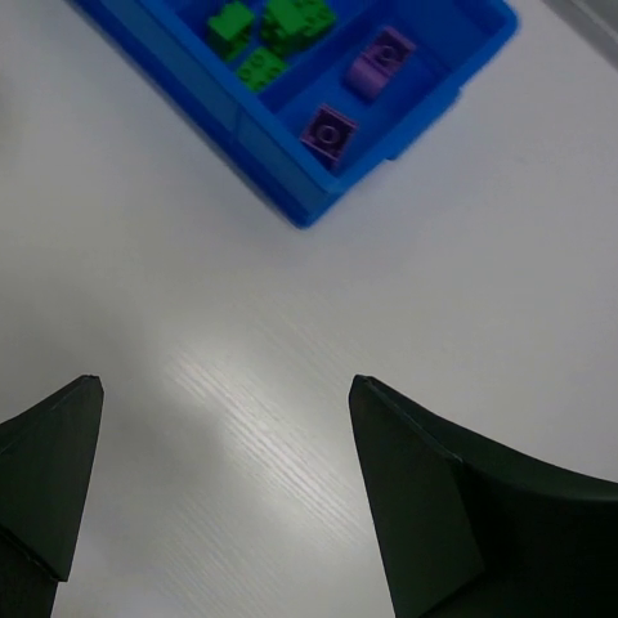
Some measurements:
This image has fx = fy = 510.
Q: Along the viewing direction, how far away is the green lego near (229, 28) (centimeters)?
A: It's about 37.4 cm away.
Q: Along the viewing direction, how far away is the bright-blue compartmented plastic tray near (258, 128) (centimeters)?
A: It's about 32.2 cm away.
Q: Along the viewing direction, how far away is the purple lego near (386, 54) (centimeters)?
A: It's about 40.4 cm away.
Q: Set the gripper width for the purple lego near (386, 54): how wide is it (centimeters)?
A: Around 3.0 cm across.
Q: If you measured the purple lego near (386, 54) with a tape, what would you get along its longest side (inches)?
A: I'd say 2.2 in.
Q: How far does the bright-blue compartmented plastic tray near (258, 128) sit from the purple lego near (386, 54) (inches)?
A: I'd say 6.4 in.
